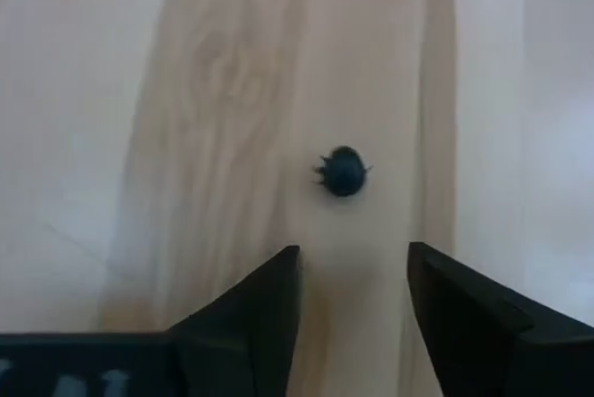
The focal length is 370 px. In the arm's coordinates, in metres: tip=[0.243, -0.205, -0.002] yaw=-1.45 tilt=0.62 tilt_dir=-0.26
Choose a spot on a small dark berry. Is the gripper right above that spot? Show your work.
Small dark berry: at (344, 173)
Spot straight below the gripper: (347, 260)
Offset right in the picture ≈ -0.002 m
Offset up in the picture ≈ 0.027 m
Picture right, in the arm's axes = (cos(yaw), sin(yaw)) = (cos(-1.45), sin(-1.45)) = (0.121, -0.993)
Picture up, in the arm's axes = (-sin(yaw), cos(yaw)) = (0.993, 0.121)
Move = offset right × picture right + offset up × picture up = -0.002 × (0.121, -0.993) + 0.027 × (0.993, 0.121) = (0.027, 0.005) m
Target = tip + move = (0.243, -0.205) + (0.027, 0.005) = (0.270, -0.200) m
Distance to move = √(0.027² + 0.005²) = 0.027 m
Lined up (within 0.02 m)? 0.027 ≥ 0.02, so no
